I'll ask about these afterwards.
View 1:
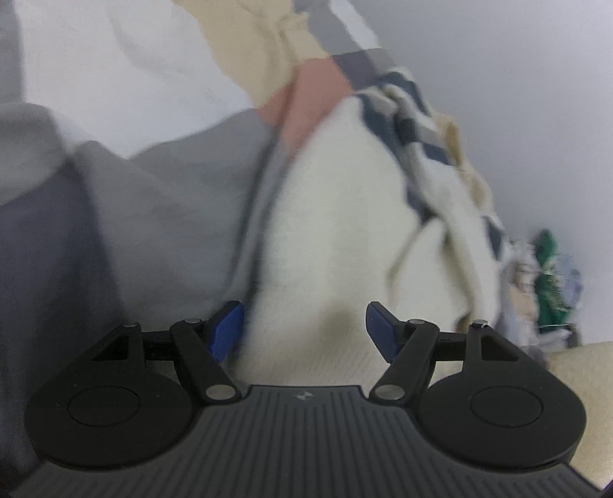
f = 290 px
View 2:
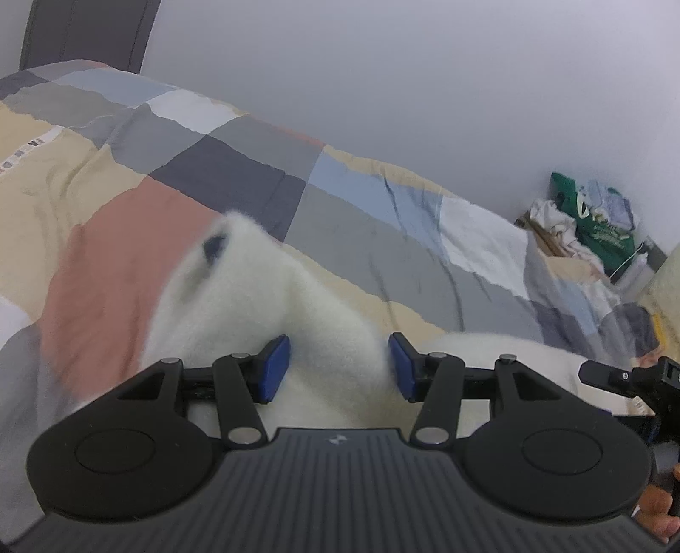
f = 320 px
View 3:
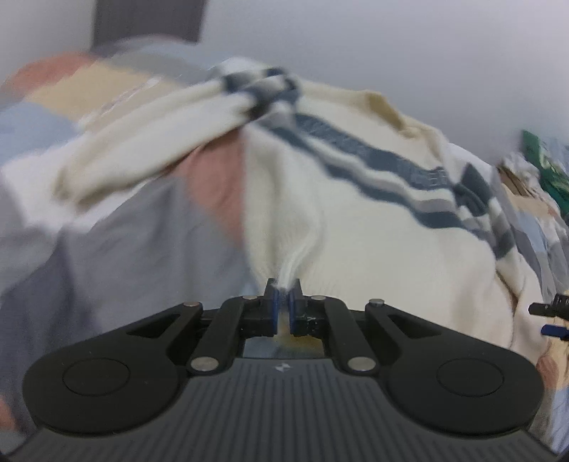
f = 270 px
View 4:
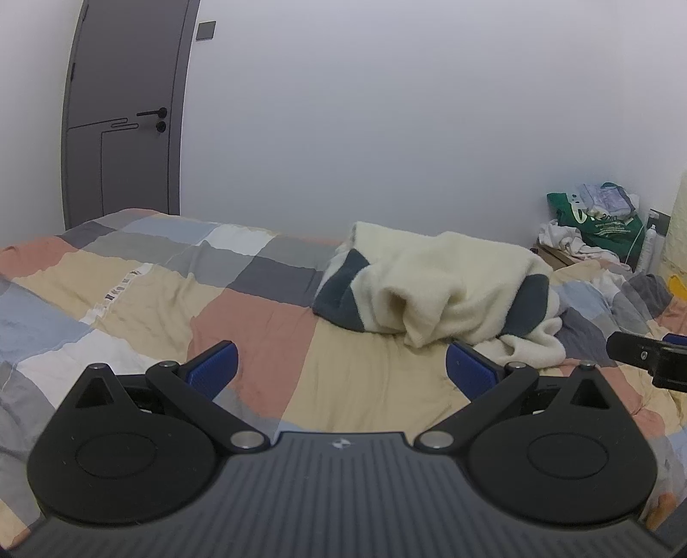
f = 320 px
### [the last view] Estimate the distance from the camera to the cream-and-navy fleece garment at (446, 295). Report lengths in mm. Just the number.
355

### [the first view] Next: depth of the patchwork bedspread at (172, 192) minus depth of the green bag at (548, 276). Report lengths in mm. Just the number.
-839

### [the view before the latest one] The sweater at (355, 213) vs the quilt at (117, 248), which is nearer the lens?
quilt

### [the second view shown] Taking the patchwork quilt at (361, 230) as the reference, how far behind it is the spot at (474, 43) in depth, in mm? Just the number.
329

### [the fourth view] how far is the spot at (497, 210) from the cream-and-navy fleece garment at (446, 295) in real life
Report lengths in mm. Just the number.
1026

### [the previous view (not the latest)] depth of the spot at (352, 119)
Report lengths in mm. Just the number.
546

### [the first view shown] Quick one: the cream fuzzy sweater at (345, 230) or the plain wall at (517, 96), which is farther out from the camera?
plain wall

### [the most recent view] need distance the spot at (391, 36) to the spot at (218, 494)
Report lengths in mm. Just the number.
1315

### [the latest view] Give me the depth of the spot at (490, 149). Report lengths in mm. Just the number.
1100

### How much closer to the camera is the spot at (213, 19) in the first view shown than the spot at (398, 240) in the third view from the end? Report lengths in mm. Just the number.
250

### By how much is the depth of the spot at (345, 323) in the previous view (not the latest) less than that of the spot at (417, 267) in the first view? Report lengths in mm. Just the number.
209

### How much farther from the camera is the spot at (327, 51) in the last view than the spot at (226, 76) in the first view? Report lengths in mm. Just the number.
797

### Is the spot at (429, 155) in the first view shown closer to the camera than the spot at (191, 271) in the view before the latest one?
No.

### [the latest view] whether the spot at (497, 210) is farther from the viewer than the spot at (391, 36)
Yes.

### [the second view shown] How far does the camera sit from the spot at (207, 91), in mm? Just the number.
927

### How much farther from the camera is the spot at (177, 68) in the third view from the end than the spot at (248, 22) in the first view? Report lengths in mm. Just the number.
618

